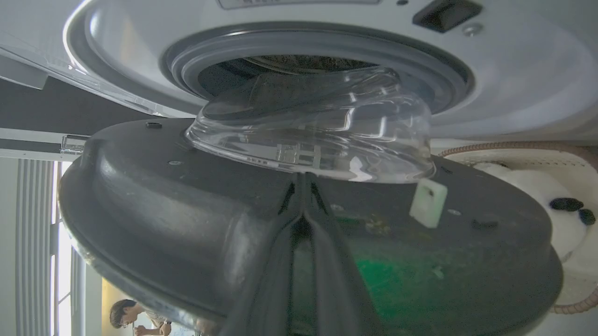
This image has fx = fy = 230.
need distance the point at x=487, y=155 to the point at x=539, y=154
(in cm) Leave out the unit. 7.5
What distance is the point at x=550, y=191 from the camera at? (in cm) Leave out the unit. 33.7
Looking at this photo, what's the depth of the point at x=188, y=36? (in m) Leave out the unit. 0.149
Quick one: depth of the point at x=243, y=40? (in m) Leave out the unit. 0.143
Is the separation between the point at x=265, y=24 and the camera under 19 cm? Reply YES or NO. YES.
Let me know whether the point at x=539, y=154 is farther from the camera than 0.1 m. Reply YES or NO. YES.
